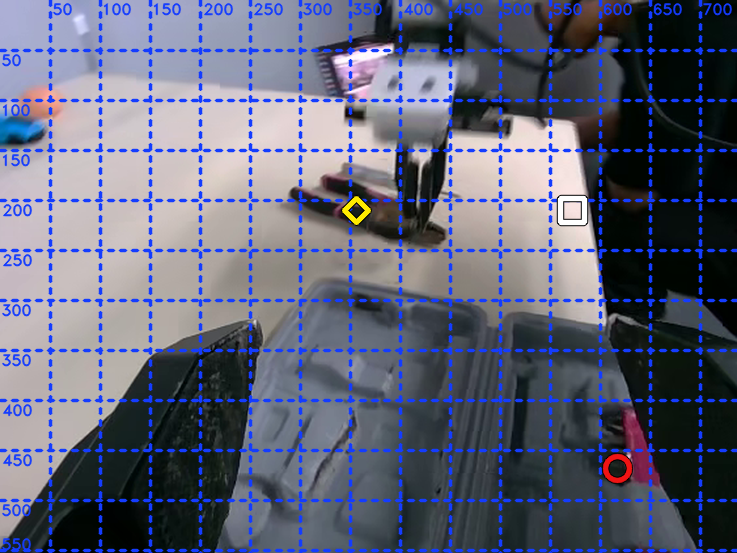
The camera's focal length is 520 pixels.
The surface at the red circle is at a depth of 0.231 m.
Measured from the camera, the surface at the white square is 0.466 m away.
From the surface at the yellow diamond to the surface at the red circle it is 0.283 m.
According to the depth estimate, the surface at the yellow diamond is 0.442 m from the camera.
